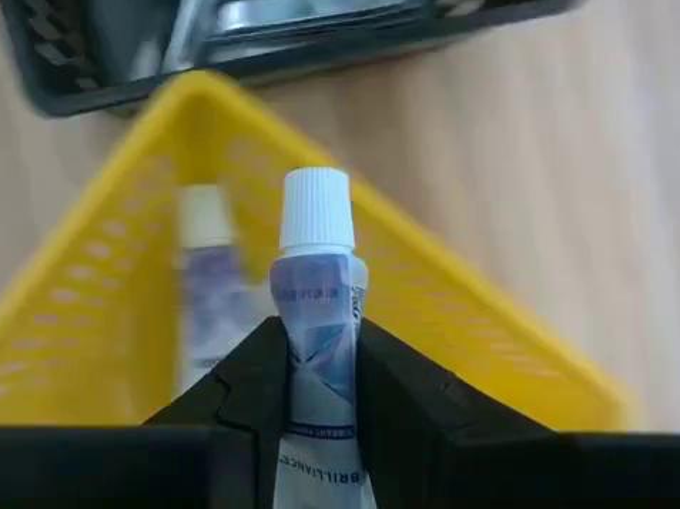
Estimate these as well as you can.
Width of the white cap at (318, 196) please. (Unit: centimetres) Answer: roughly 1.4 cm
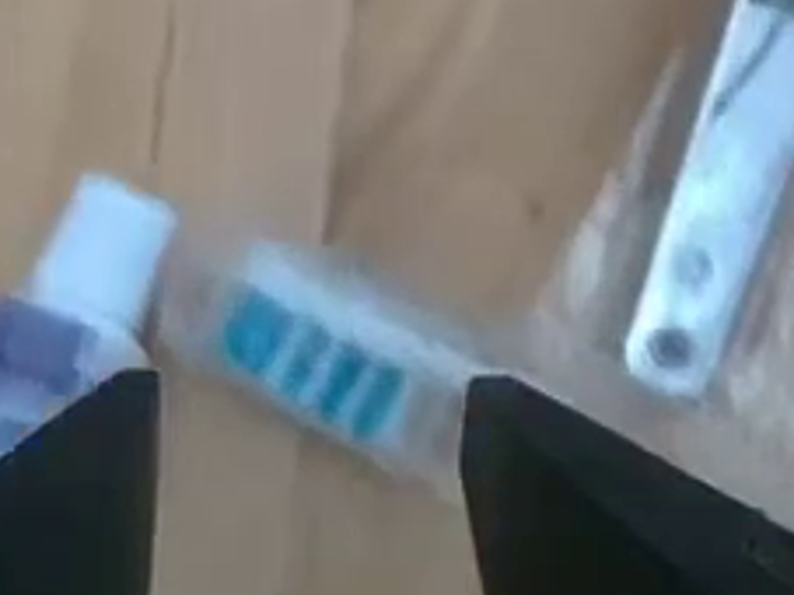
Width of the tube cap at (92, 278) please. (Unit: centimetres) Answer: roughly 1.6 cm
